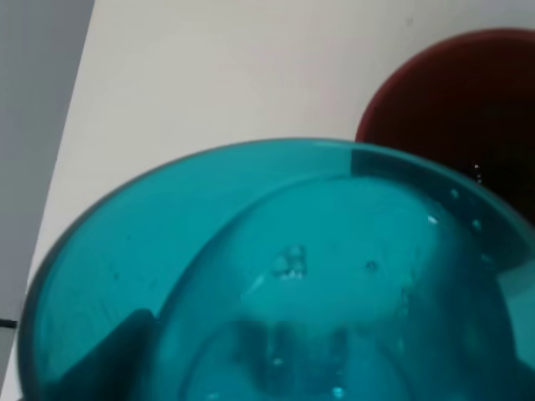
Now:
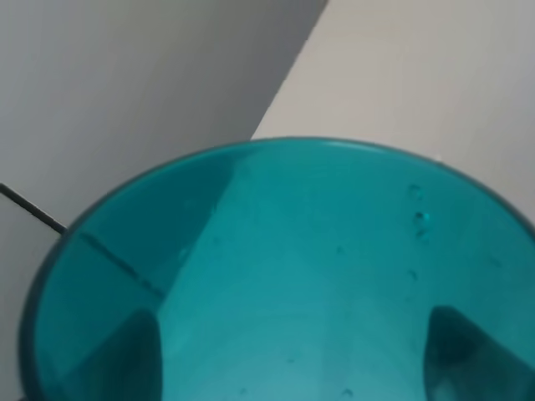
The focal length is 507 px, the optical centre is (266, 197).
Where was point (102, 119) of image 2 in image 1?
out of view
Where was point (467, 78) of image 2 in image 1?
[230, 37]
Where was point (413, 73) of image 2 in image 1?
[183, 44]
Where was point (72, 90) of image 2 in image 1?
out of view
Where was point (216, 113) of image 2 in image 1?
[27, 127]
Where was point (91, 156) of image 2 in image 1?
out of view
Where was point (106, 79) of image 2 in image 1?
out of view
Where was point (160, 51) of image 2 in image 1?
out of view
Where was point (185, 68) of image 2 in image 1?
out of view
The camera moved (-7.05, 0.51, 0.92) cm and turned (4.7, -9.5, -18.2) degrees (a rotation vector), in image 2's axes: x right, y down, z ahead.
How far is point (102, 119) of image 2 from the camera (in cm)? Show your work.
Match in image 1: out of view, so can't triangulate
Depth by eye ≈ 43.3 cm
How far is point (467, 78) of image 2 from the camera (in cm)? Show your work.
Match in image 1: (230, 37)
Lens distortion: small
With the camera's turn undone = (230, 37) rotated by (-4.7, 9.5, 18.2) degrees = (358, 90)
Disparity in x = 358 - 467 = -109 px
Pixels from centre = 358 - 266 = 92 px
Depth = (focal length · move right - pixels from centre · move ahead) / disparity = (507 · (-7.05) - 92 · 0.92) / (-109) = (-3574.35 - 84.64) / (-109) = -3658.99 / (-109) = 33.6 cm
